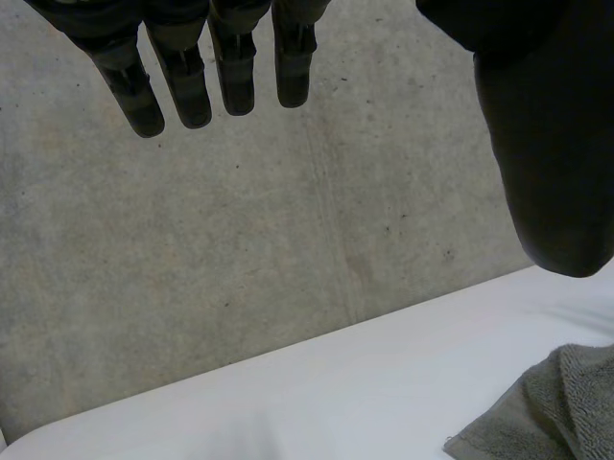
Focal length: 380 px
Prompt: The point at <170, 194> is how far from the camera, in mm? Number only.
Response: 592

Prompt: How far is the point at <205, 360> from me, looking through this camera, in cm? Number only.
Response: 62.3

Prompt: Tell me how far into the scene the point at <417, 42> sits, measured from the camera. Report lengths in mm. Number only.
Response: 673

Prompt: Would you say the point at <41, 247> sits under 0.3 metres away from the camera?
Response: No

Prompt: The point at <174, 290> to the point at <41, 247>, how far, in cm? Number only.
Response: 20.0

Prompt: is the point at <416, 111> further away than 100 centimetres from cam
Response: No

